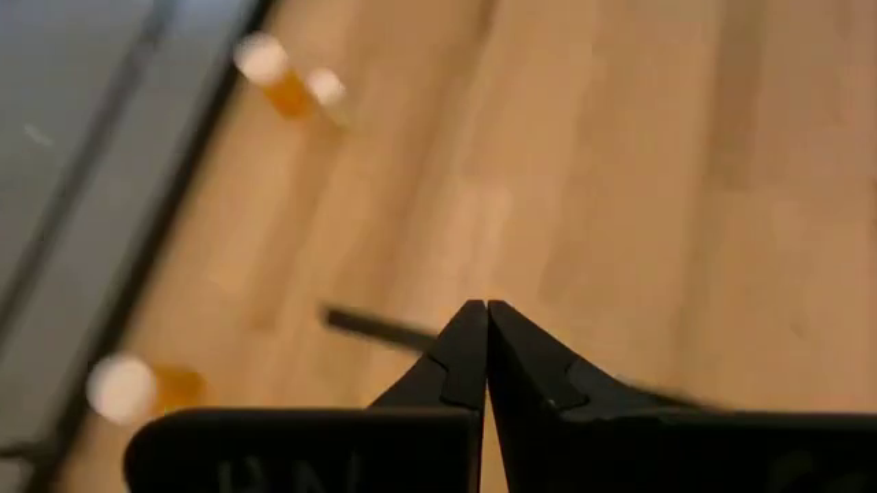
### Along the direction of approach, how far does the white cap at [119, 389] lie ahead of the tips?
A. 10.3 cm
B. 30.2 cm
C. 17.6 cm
C

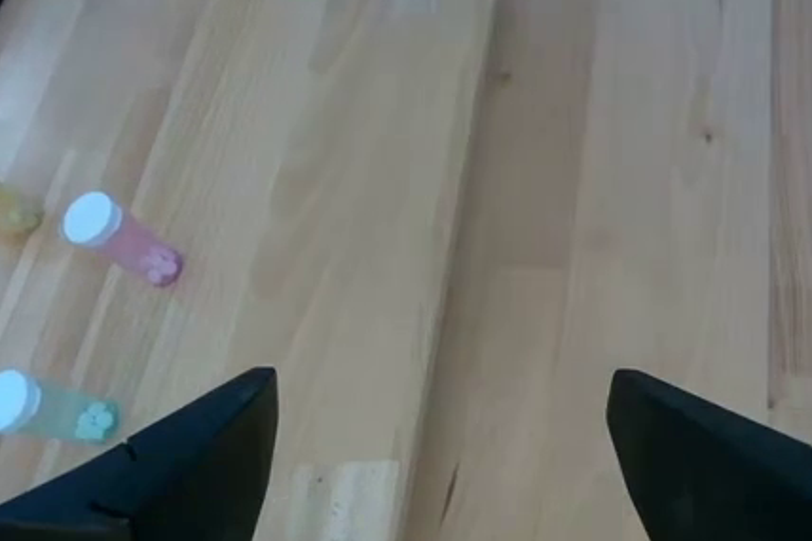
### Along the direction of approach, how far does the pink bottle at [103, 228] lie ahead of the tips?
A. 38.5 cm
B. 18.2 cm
B

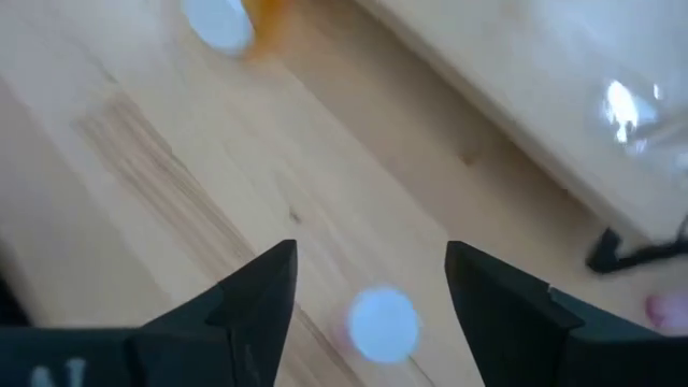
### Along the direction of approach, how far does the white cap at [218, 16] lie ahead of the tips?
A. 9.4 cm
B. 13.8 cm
B

